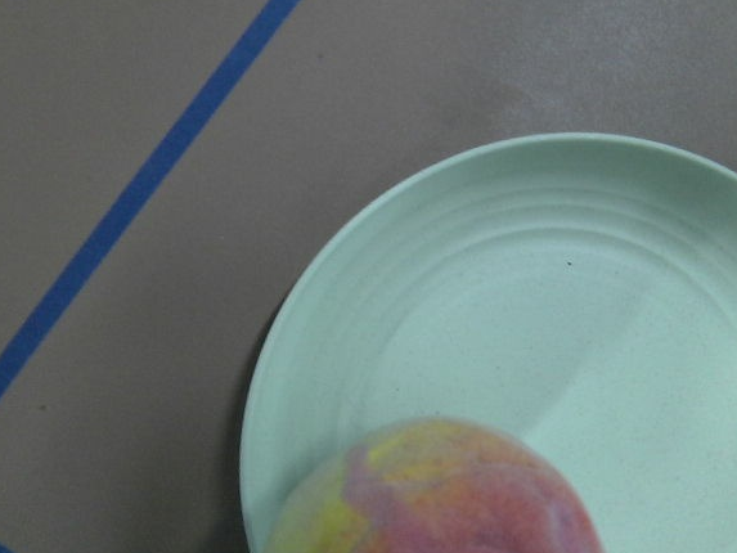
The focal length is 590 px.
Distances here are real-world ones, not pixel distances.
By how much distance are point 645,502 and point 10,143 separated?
28.7 cm

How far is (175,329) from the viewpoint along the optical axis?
238 millimetres

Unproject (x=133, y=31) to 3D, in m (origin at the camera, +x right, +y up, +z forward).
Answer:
(-0.095, 0.099, 0.241)

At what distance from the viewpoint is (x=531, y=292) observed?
229 millimetres

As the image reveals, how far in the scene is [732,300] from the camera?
22.3cm

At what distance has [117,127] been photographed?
9.45 inches

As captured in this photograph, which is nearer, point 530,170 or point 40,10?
point 530,170

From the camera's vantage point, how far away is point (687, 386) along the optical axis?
227 millimetres

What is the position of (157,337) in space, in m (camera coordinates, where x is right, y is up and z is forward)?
(-0.084, -0.024, 0.238)

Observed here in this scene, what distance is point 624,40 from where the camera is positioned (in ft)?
0.784

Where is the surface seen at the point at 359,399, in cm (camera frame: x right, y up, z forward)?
(-0.3, -4.7, 22.6)

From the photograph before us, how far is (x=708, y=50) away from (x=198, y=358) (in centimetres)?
24.1

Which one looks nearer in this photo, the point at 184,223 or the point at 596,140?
the point at 596,140

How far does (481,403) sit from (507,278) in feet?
0.161

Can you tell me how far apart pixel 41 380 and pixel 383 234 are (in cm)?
14.9

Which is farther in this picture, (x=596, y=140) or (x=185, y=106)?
(x=185, y=106)

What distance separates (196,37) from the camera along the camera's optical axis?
9.47 inches

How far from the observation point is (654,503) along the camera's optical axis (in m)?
0.225

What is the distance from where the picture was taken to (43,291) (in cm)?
23.9

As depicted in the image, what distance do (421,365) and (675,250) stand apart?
107mm

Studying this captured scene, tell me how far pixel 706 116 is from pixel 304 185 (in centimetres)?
16.6
